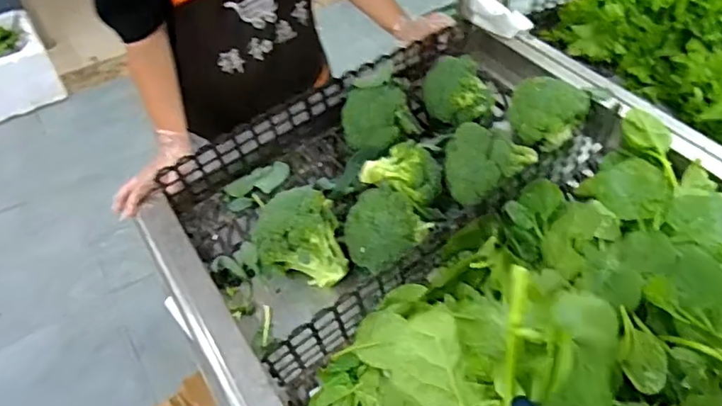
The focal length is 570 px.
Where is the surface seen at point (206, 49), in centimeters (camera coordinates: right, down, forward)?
(-28.3, -28.3, 105.2)

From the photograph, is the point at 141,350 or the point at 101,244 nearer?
the point at 141,350

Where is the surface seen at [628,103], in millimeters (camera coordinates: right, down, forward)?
(469, -175, 977)

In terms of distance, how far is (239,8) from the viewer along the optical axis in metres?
1.026

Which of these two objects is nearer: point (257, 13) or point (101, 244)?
point (257, 13)

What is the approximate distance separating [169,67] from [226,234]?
0.322 meters

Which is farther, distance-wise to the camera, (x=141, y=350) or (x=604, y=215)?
(x=141, y=350)

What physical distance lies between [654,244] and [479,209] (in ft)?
0.807

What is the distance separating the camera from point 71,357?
5.563ft

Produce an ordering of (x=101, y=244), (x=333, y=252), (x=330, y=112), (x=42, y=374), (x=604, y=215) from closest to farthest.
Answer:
(x=604, y=215) → (x=333, y=252) → (x=330, y=112) → (x=42, y=374) → (x=101, y=244)

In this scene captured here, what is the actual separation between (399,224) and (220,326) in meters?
0.292

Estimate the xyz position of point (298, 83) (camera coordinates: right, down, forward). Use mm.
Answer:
(-130, -248, 1183)

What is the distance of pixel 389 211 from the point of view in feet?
2.782

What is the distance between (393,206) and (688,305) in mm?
410

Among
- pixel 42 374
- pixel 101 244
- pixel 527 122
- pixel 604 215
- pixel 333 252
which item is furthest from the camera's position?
pixel 101 244

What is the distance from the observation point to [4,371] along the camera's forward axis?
1.725 metres

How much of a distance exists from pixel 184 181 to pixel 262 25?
0.324m

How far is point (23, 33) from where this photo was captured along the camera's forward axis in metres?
2.492

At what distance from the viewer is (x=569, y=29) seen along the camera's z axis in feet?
4.027

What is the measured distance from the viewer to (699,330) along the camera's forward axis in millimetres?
709

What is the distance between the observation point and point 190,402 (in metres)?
1.121

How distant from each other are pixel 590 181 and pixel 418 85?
394mm

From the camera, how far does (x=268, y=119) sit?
3.358 ft
